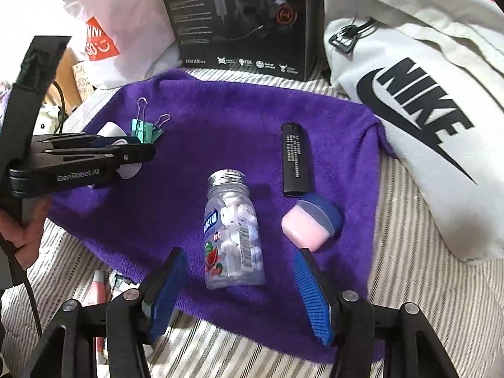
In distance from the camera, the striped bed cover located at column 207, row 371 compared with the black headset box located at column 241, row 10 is closer.
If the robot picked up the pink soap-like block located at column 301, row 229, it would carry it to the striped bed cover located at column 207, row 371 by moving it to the left in the frame.
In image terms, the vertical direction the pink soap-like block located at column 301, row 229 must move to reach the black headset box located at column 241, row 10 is up.
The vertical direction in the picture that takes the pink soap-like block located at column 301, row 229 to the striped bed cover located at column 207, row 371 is down.
